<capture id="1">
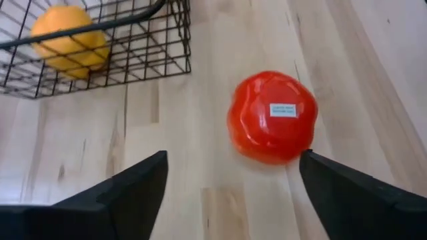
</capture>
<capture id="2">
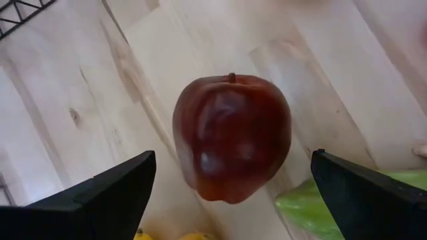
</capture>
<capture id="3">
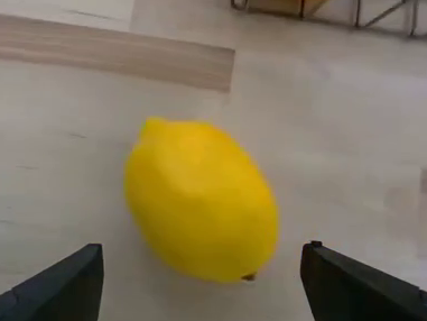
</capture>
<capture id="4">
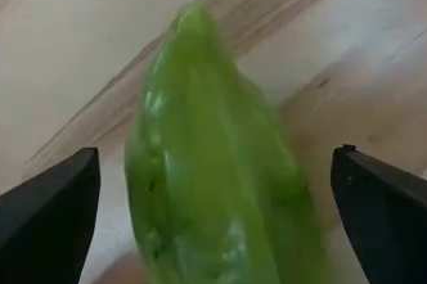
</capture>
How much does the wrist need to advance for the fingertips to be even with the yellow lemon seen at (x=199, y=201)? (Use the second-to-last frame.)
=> 1.7 centimetres
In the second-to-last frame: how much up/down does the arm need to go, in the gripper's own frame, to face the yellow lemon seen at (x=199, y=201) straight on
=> up by 1.2 centimetres
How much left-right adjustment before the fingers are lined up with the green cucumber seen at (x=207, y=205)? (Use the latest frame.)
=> left by 0.4 centimetres
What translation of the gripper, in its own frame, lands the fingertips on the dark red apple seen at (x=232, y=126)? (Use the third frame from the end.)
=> left by 0.1 centimetres; up by 1.5 centimetres; forward by 0.7 centimetres
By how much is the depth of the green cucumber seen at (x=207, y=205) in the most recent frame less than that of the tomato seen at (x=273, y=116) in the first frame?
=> 7.2 centimetres
